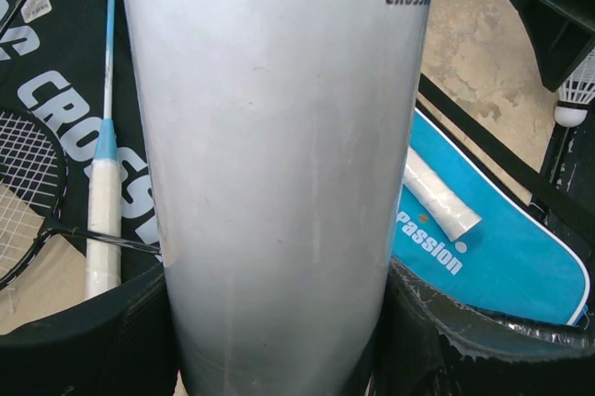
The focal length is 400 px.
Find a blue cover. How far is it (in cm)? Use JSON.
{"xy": [508, 269], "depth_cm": 31.8}
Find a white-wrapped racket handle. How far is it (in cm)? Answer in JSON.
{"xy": [453, 214], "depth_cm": 32.3}
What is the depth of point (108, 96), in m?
0.393
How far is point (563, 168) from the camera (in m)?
0.366
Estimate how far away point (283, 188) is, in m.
0.070
